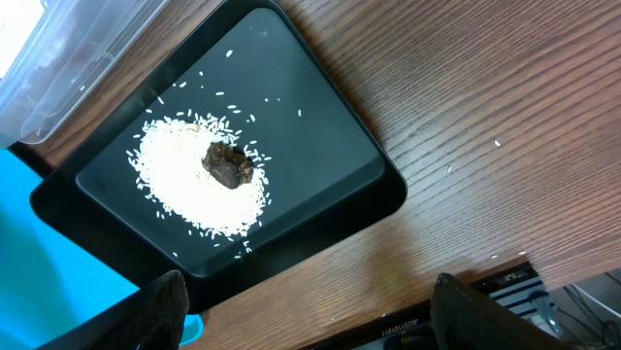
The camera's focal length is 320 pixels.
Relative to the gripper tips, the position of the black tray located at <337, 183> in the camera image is higher.
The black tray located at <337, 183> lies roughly 7.6in from the fingertips.
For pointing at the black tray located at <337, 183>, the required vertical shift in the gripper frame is down.
